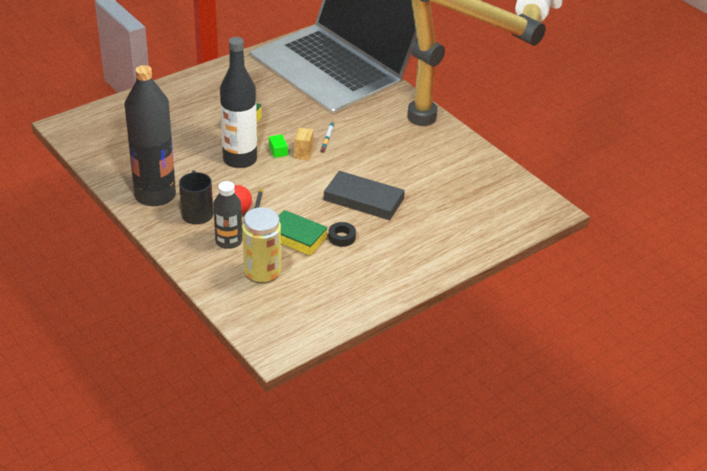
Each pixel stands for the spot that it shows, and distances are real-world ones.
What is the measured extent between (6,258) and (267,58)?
1191 mm

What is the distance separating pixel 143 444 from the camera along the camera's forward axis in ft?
10.036

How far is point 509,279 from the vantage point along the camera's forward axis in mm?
3589

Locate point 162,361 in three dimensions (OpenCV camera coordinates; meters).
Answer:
(-0.532, 0.352, 3.280)

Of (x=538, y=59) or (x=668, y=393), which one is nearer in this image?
(x=668, y=393)

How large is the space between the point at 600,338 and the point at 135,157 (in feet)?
5.260

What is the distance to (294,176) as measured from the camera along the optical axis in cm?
257.0

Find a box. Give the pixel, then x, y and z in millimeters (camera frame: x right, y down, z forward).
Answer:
(364, 195), at (23, -85, 2489)

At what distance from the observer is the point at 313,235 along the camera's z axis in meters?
2.379

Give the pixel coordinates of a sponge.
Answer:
(301, 232)

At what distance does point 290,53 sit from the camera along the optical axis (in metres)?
2.927

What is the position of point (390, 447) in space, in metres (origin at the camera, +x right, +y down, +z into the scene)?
(0.097, 0.555, 3.079)

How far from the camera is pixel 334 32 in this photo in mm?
2991

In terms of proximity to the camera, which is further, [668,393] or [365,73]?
[668,393]

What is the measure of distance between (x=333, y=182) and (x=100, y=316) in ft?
3.855

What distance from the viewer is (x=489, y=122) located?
13.823ft

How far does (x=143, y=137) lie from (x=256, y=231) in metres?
0.332

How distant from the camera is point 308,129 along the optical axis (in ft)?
8.578
